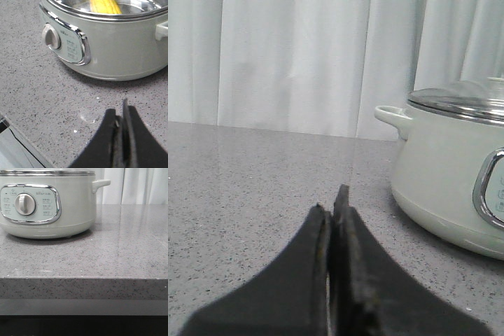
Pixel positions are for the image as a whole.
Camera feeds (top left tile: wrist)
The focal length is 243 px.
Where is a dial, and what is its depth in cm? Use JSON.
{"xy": [51, 36], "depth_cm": 35.2}
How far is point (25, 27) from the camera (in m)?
0.515
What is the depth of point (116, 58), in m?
0.343
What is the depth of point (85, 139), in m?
0.335
